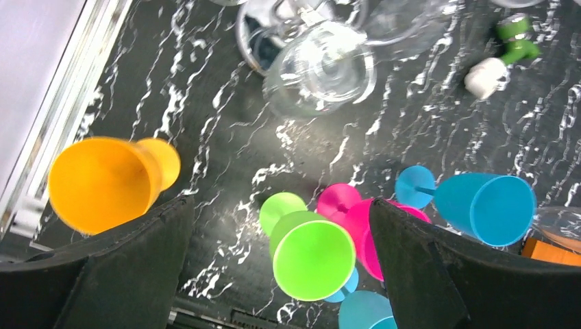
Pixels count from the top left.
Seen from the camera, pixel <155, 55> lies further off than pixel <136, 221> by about 29 cm.
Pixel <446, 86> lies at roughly 48 cm from the camera.
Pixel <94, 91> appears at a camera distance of 39 cm.
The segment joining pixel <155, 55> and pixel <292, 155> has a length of 23 cm.
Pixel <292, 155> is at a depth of 45 cm.
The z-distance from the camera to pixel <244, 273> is 45 cm.
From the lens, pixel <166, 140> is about 41 cm away.
